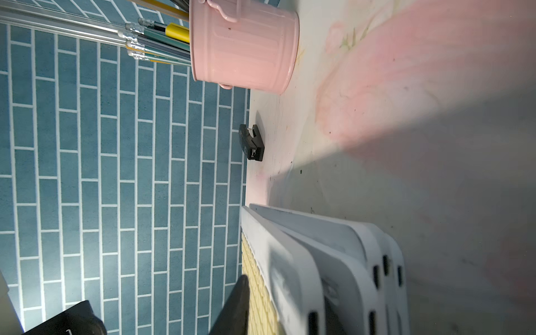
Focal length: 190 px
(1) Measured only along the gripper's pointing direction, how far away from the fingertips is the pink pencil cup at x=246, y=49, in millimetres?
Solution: 174mm
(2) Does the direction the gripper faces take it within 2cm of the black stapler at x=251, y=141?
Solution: no
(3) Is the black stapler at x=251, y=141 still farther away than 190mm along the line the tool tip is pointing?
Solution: yes
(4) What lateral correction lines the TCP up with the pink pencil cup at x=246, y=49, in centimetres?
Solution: left by 2.8cm
